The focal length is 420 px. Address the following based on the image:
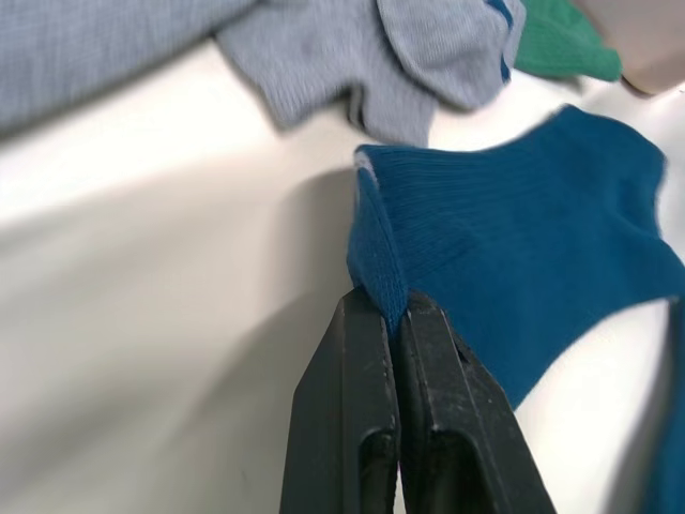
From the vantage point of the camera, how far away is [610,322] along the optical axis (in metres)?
0.17

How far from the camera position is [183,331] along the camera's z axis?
0.10m

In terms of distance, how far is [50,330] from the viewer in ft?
0.28

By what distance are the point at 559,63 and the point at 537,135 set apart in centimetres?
6.4

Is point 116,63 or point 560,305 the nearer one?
point 116,63

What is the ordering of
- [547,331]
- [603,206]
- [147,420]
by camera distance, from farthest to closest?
1. [603,206]
2. [547,331]
3. [147,420]

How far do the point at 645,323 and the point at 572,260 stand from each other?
5.4 cm

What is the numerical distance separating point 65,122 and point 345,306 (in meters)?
0.08

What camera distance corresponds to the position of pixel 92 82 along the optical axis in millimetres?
98

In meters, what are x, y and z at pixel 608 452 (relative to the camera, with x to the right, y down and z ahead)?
(0.091, 0.068, 0.142)

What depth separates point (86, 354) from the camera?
0.284ft

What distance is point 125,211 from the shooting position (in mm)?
101

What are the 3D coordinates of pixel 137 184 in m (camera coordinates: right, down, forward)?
(-0.050, -0.017, 0.104)

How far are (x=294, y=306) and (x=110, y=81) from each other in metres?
0.07

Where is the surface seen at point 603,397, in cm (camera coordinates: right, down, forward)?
(9.4, 5.2, 15.1)

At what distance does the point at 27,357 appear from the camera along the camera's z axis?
8.2 centimetres

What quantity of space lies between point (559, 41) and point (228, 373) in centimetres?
24.4

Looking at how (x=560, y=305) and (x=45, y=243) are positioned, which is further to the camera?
(x=560, y=305)

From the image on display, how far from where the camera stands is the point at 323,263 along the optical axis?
0.389 feet

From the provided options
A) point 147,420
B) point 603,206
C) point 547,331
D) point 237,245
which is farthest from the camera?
point 603,206

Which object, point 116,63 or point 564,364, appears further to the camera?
point 564,364

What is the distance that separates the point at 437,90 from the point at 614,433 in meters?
0.14

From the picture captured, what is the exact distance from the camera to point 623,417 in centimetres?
15.2
